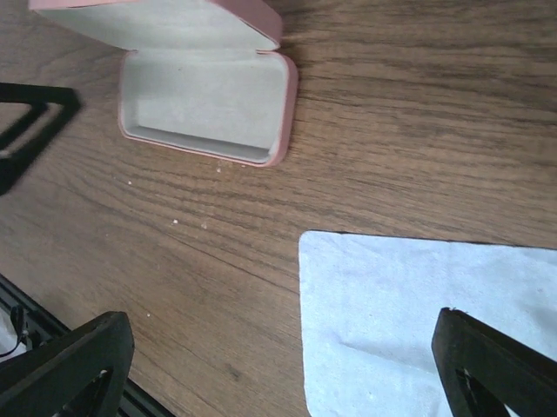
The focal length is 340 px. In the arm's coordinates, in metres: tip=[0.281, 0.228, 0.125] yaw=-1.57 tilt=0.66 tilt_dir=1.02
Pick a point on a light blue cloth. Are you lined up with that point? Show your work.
Light blue cloth: at (374, 293)
Spot straight below the gripper: (393, 251)
Offset right in the picture ≈ -0.010 m
Offset up in the picture ≈ -0.026 m
Picture right, in the arm's axes = (cos(yaw), sin(yaw)) = (cos(-1.57), sin(-1.57)) = (0.001, -1.000)
Picture up, in the arm's axes = (-sin(yaw), cos(yaw)) = (1.000, 0.001)
Move = offset right × picture right + offset up × picture up = -0.010 × (0.001, -1.000) + (-0.026) × (1.000, 0.001) = (-0.026, 0.010) m
New position = tip + move = (0.281, 0.228) + (-0.026, 0.010) = (0.255, 0.238) m
Distance to move = √((-0.026)² + 0.010²) = 0.028 m
Lined up (within 0.02 m)? 0.028 ≥ 0.02, so no
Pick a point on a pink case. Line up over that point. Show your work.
Pink case: at (207, 89)
Spot straight below the gripper: (393, 251)
Offset right in the picture ≈ -0.136 m
Offset up in the picture ≈ 0.104 m
Picture right, in the arm's axes = (cos(yaw), sin(yaw)) = (cos(-1.57), sin(-1.57)) = (0.001, -1.000)
Picture up, in the arm's axes = (-sin(yaw), cos(yaw)) = (1.000, 0.001)
Move = offset right × picture right + offset up × picture up = -0.136 × (0.001, -1.000) + 0.104 × (1.000, 0.001) = (0.104, 0.136) m
New position = tip + move = (0.281, 0.228) + (0.104, 0.136) = (0.385, 0.364) m
Distance to move = √(0.104² + 0.136²) = 0.171 m
Lined up already (within 0.02 m)? 0.171 ≥ 0.02, so no
